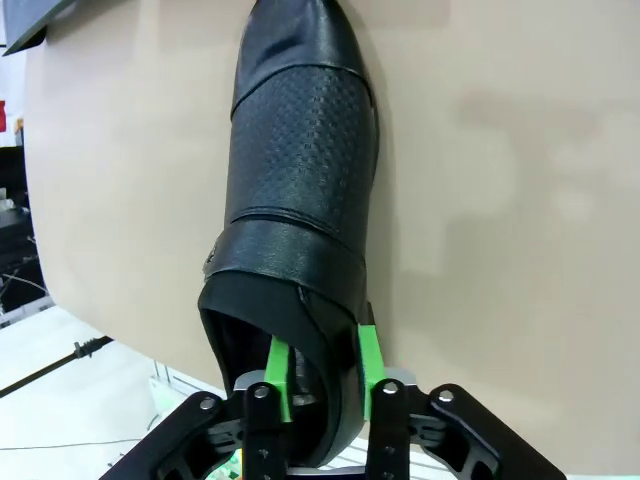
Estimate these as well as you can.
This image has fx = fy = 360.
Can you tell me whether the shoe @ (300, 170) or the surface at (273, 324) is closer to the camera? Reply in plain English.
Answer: Between the shoe @ (300, 170) and the surface at (273, 324), the one that comes first in depth is the surface at (273, 324).
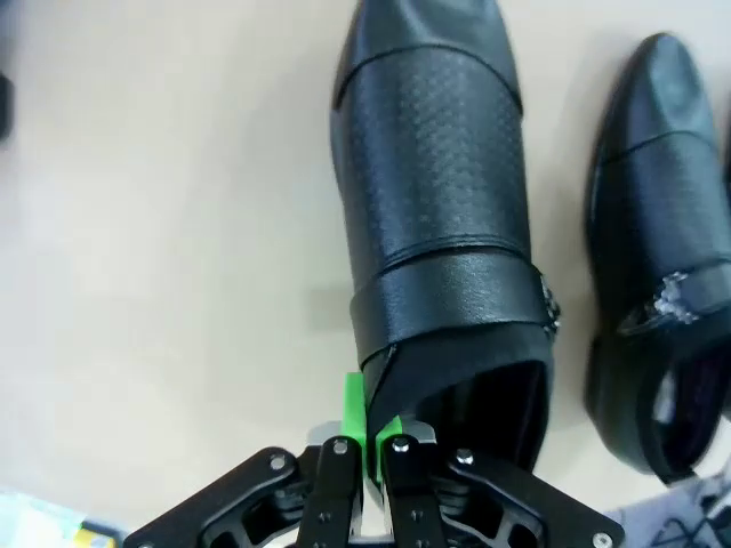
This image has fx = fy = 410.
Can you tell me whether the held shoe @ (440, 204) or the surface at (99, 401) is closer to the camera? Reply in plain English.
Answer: Between the held shoe @ (440, 204) and the surface at (99, 401), the one that comes first in depth is the held shoe @ (440, 204).
